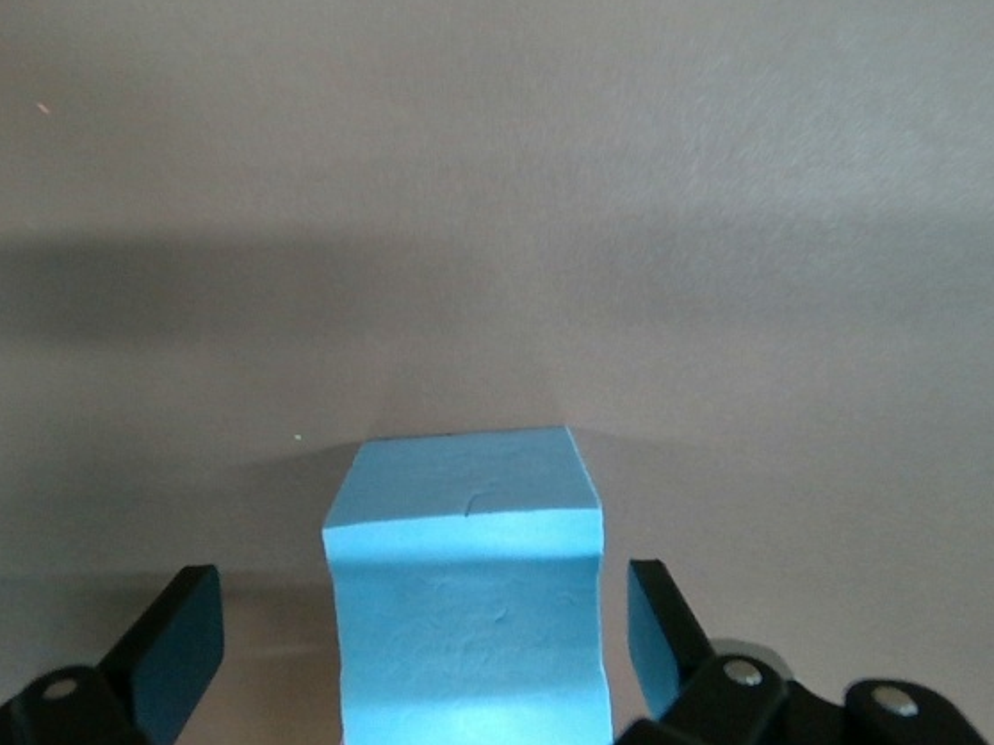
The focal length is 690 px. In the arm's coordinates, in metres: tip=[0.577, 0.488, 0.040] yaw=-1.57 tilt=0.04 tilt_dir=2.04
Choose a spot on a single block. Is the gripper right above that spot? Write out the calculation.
Single block: at (462, 517)
Going straight down, the gripper lands at: (425, 574)
Gap right in the image: about 0.010 m
Gap up in the image: about 0.024 m
Image right, in the arm's axes = (cos(yaw), sin(yaw)) = (cos(-1.57), sin(-1.57)) = (0.001, -1.000)
Image up, in the arm's axes = (-sin(yaw), cos(yaw)) = (1.000, 0.001)
Move = gap right * image right + gap up * image up = 0.010 * (0.001, -1.000) + 0.024 * (1.000, 0.001) = (0.024, -0.010) m
Goal = tip + move = (0.577, 0.488) + (0.024, -0.010) = (0.601, 0.478) m
Length of the move = sqrt(0.024^2 + (-0.010)^2) = 0.026 m
Lined up (within 0.02 m)? 0.026 >= 0.02, so no
